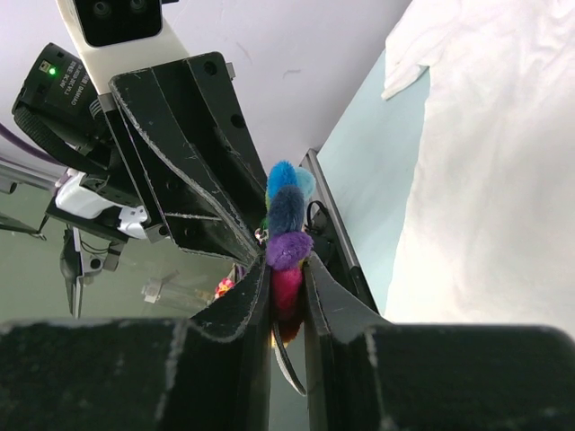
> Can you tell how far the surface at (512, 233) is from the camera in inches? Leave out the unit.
11.1
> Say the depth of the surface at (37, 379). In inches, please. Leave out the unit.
1.2
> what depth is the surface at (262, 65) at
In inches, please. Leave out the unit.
25.6
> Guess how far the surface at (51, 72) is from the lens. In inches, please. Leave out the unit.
8.9
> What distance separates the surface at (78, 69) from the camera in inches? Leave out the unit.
9.1
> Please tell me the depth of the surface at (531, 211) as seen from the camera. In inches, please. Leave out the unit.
10.8
